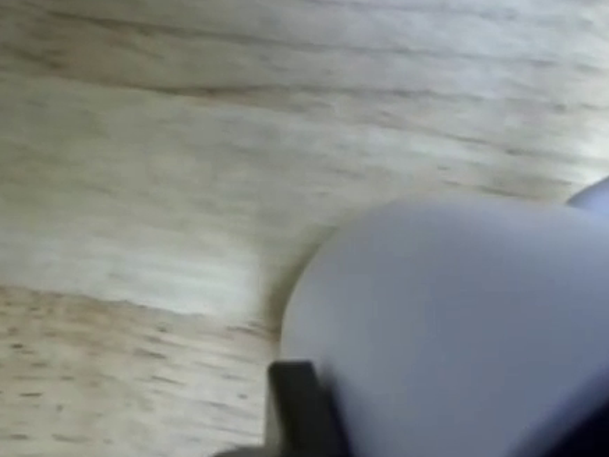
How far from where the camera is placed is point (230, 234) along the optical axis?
0.24 meters

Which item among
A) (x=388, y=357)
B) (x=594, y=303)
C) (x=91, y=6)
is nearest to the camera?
(x=594, y=303)

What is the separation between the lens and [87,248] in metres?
0.24

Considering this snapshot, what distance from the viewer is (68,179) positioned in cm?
23.8

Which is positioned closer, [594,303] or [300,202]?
[594,303]

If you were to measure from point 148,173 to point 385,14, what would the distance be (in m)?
0.07

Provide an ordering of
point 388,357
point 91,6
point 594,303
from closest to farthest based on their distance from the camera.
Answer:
point 594,303 → point 388,357 → point 91,6

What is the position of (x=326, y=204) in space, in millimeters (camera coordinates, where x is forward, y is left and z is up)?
(247, -5, 6)

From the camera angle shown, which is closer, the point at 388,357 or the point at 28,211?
the point at 388,357

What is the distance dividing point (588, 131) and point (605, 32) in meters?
0.02

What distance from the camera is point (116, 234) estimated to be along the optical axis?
241mm

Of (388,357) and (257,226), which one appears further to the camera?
(257,226)

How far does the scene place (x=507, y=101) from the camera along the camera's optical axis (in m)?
0.25

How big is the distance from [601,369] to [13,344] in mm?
166

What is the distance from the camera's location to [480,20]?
24.8 cm

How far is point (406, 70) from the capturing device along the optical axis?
0.808ft

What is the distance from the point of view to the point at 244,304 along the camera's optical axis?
0.25 m

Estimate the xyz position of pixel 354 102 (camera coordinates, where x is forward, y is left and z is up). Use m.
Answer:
(0.245, -0.011, 0.029)

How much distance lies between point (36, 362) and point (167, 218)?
48 mm

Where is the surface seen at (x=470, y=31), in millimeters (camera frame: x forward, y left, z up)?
(247, -37, 45)

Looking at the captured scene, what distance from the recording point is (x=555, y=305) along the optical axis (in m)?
0.13

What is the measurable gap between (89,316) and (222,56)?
6.9cm
